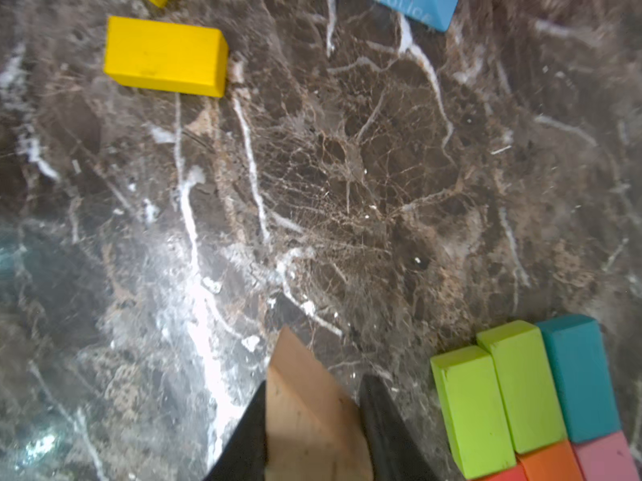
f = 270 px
[INFO] estimated depth of point column 398, row 249: 16.2 cm.
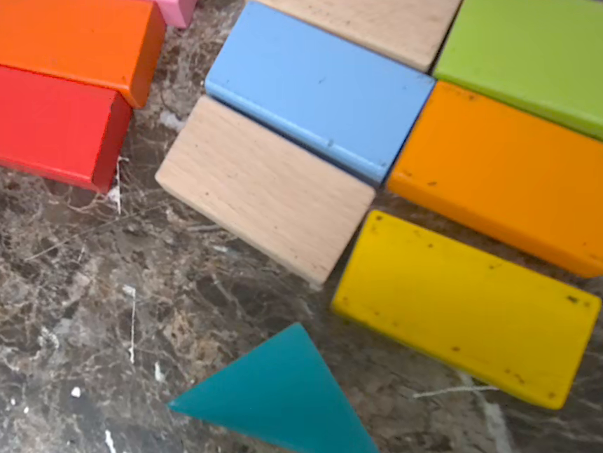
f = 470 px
[INFO] estimated depth of the yellow brick seen at column 466, row 303: 13.6 cm.
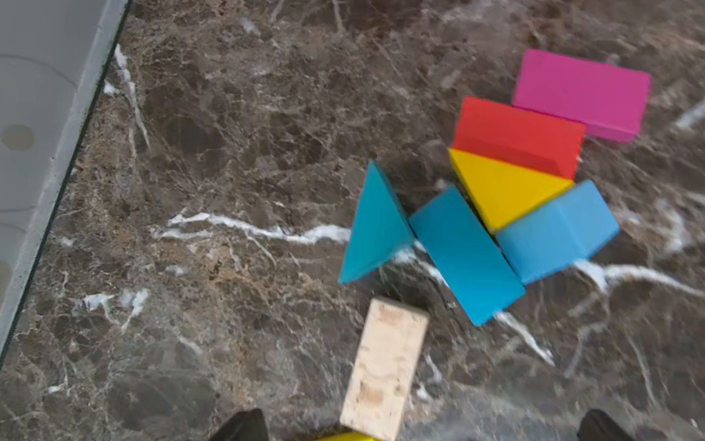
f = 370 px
[INFO] estimated depth of the bare brick seen at column 385, row 369: 18.1 cm.
